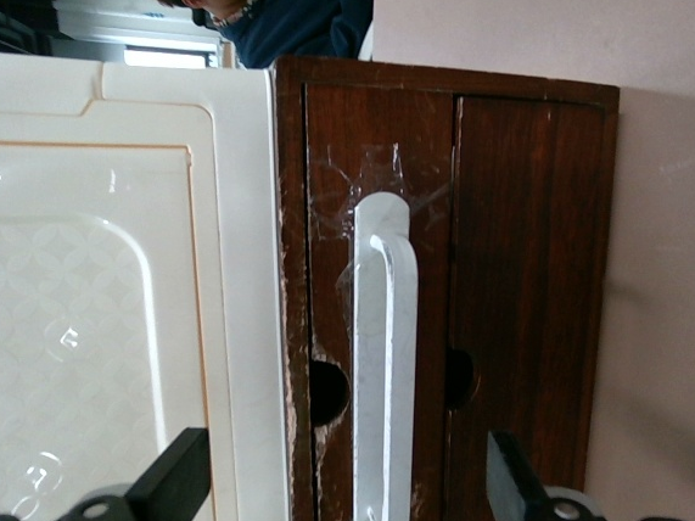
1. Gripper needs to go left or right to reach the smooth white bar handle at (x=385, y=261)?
Confirmed: right.
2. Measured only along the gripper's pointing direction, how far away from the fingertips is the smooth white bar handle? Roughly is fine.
7 centimetres from the fingertips.
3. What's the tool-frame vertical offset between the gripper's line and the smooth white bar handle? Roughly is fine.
Jog 4 centimetres up.
